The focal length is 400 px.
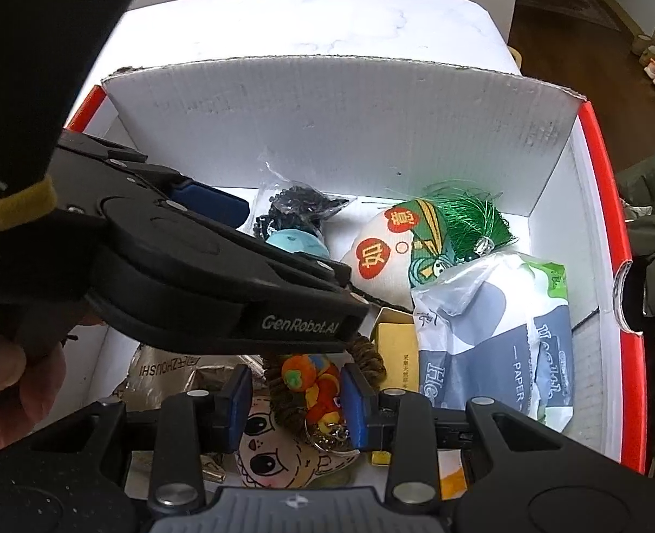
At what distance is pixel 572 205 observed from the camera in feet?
0.59

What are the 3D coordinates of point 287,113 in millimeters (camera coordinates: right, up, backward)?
(-22, 88, -221)

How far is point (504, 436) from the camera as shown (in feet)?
0.26

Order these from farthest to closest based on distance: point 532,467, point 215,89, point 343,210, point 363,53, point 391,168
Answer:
point 363,53 → point 343,210 → point 391,168 → point 215,89 → point 532,467

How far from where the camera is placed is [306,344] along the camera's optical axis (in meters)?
0.11

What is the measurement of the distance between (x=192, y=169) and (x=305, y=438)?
0.20 meters

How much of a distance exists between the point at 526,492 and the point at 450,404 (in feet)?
0.40

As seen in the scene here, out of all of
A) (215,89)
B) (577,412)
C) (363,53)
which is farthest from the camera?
(363,53)

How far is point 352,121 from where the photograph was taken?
0.22 m

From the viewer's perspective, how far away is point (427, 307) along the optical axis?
18.2 centimetres

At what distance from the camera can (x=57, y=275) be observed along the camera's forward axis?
0.218ft

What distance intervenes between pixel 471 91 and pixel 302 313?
0.498ft

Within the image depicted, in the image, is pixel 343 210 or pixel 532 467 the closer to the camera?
pixel 532 467

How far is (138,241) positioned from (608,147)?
66.78 inches

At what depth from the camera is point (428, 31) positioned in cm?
37.3

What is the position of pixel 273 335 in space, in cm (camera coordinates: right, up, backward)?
(-1.4, -1.7, -10.2)

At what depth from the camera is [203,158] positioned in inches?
10.35

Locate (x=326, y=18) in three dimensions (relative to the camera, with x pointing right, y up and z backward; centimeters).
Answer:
(0.4, 27.9, -39.7)

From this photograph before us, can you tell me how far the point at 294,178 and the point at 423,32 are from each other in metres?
0.25

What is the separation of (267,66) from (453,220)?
137 mm

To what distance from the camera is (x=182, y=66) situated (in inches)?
7.74

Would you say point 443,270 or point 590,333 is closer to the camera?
point 590,333

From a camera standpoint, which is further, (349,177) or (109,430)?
(349,177)
